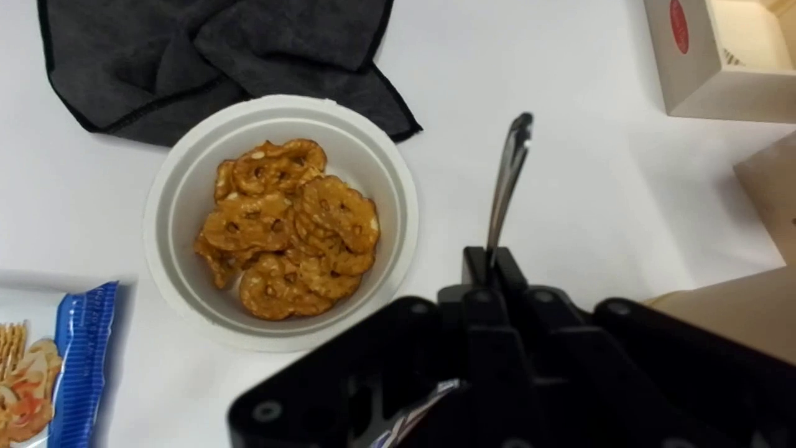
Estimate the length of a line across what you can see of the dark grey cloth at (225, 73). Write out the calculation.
Physical size ~ 24.6 cm
Endpoints: (46, 73), (382, 73)
Size in pixels = 382 - 46 = 336 px
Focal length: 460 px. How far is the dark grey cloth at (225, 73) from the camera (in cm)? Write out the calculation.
Depth = focal length * physical size / size in pixels = 460 * 24.6 / 336 = 33.7 cm
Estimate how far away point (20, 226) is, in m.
0.305
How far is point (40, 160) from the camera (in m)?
0.321
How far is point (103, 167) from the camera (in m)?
0.323
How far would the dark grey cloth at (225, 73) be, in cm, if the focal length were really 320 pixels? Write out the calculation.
Depth = focal length * physical size / size in pixels = 320 * 24.6 / 336 = 23.4 cm
